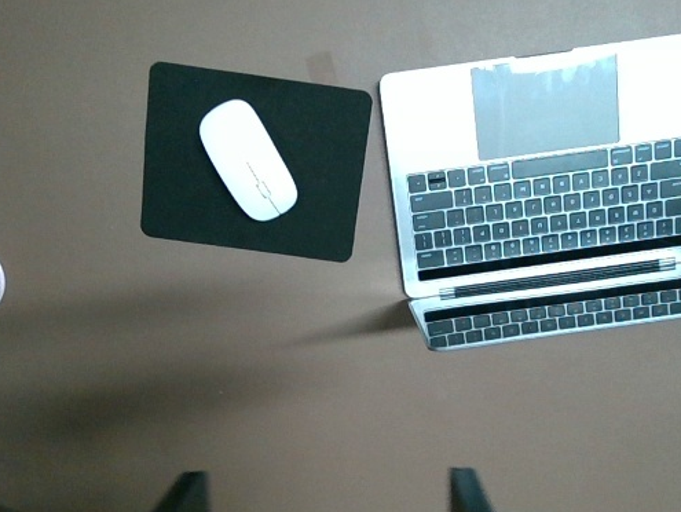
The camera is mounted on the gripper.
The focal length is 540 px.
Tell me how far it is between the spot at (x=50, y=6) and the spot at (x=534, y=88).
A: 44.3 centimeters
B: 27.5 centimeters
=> A: 44.3 centimeters
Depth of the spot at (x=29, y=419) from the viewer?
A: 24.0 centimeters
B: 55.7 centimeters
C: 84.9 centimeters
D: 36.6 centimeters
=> B: 55.7 centimeters
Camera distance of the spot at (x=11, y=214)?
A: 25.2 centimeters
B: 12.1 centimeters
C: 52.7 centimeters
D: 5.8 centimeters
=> C: 52.7 centimeters
